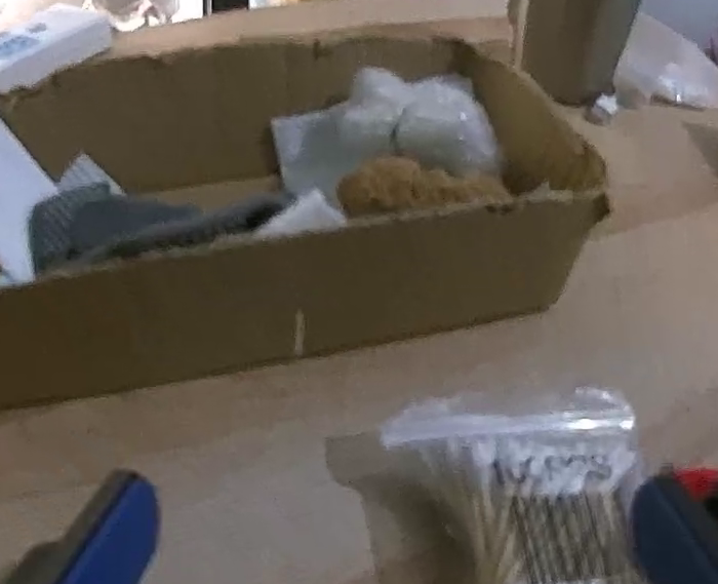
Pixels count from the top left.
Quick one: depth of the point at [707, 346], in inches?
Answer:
10 in
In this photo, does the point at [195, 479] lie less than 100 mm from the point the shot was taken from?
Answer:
No
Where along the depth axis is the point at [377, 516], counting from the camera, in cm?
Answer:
19 cm
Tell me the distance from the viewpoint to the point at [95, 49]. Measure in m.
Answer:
0.41 m
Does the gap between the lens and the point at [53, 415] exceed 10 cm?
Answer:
Yes
